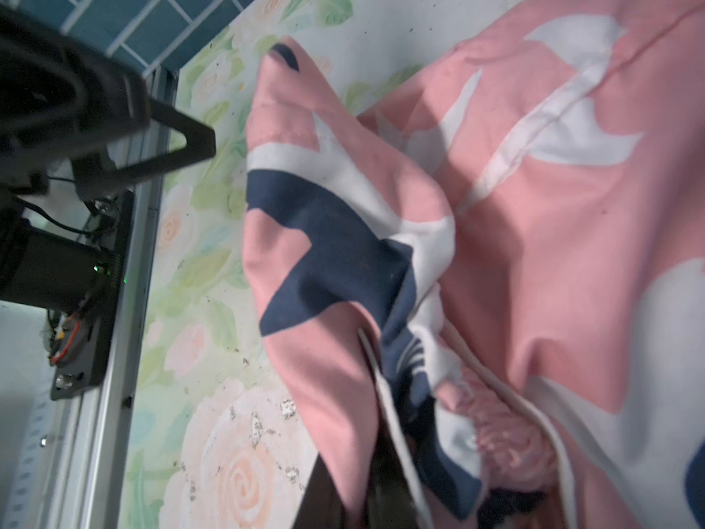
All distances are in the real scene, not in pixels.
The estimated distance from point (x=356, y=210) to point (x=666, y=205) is 7.9 centimetres.
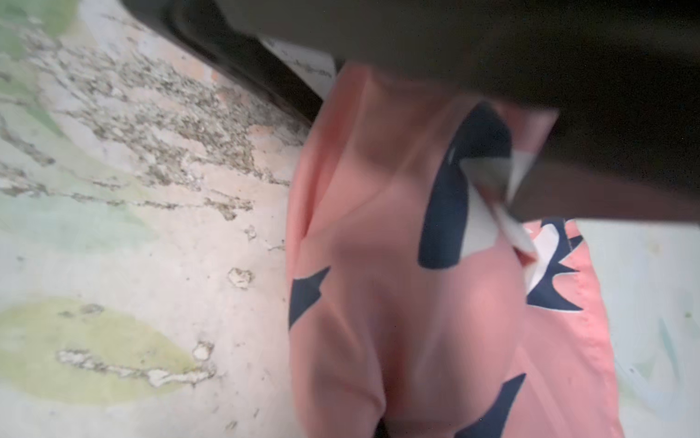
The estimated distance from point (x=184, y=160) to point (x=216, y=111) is 2.4 centimetres.
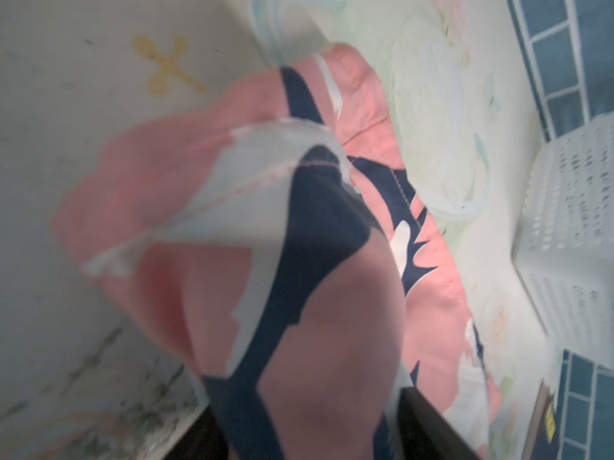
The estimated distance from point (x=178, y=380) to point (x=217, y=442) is 4.1 centimetres.
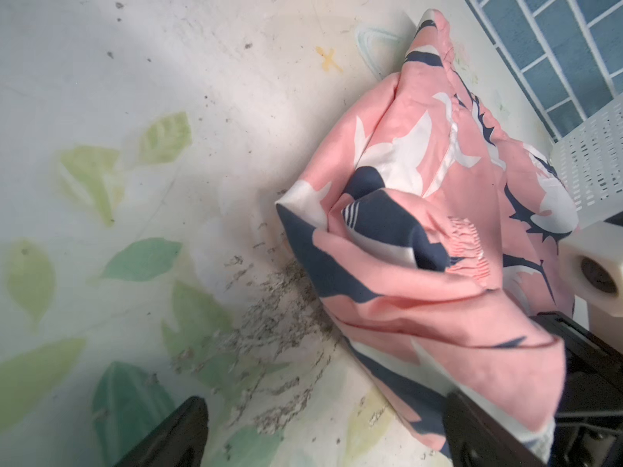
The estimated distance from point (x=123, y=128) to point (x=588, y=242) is 19.0 centimetres.
